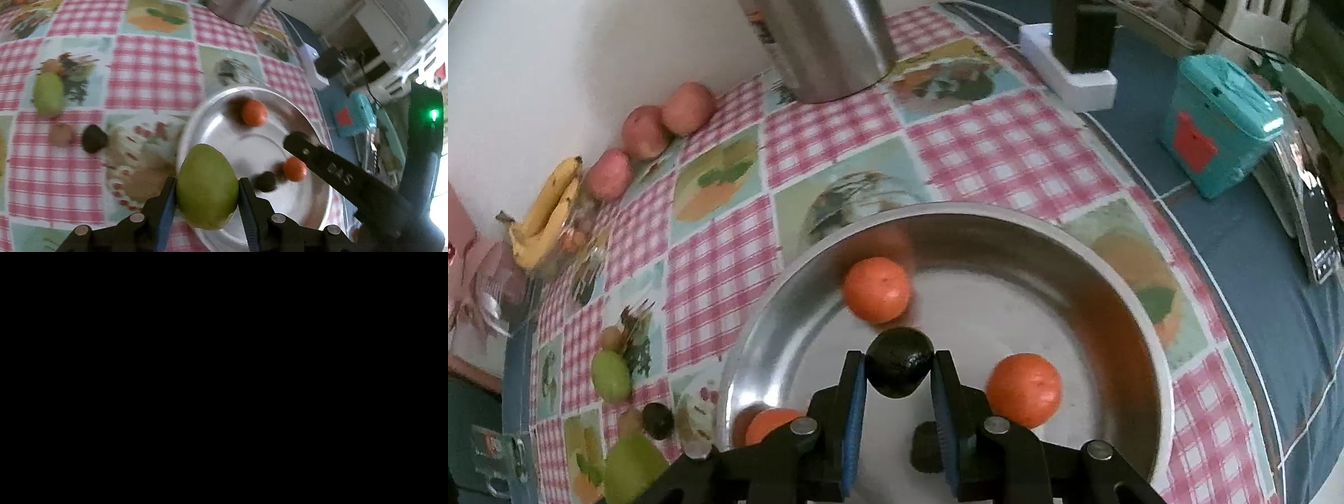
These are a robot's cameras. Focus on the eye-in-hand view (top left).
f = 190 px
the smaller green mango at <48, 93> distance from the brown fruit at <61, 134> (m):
0.05
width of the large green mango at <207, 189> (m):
0.04
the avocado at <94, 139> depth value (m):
0.16
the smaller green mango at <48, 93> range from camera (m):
0.14
